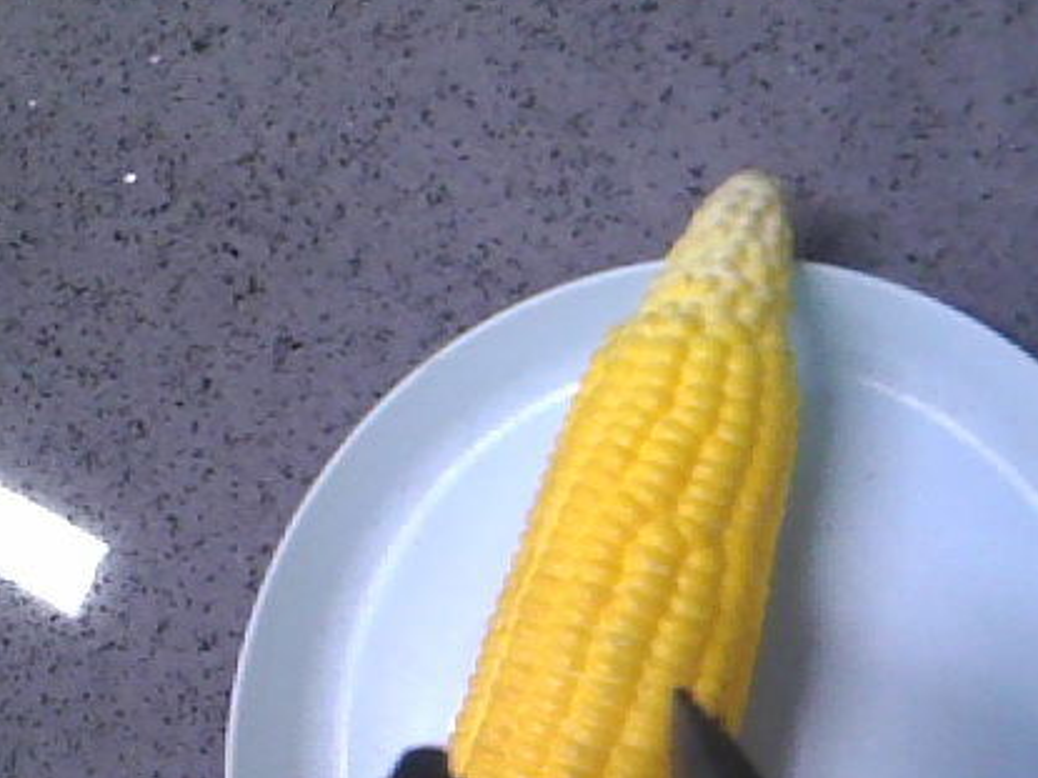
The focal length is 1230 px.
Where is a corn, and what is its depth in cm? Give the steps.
Location: (639, 586)
Edge pixels: (494, 621), (749, 683)
Apparent size = √((749 − 494)² + (683 − 621)²) = 262 px
Real size ≈ 4.6 cm
Distance from the camera = focal length × real size / apparent size = 1230 × 4.6 / 262 = 21.6 cm
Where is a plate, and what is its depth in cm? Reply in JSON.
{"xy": [994, 714], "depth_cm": 21.9}
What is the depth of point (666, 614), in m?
0.20
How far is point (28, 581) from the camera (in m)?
0.31
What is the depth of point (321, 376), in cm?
29.2
